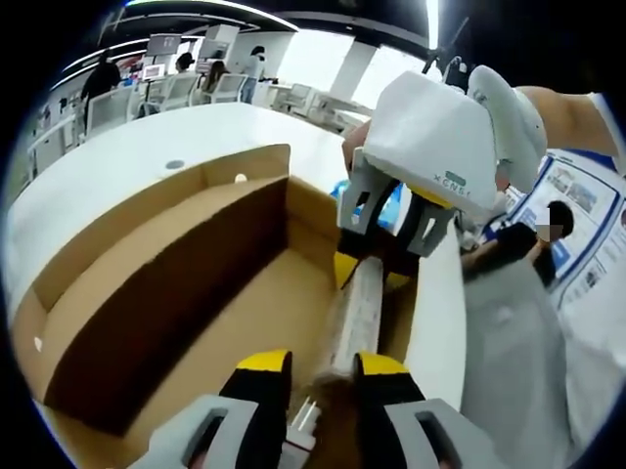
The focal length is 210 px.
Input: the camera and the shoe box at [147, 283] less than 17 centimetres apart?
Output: Yes.
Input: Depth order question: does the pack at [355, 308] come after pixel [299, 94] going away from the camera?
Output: No.
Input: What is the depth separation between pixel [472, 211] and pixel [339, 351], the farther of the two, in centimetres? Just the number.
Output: 4.8
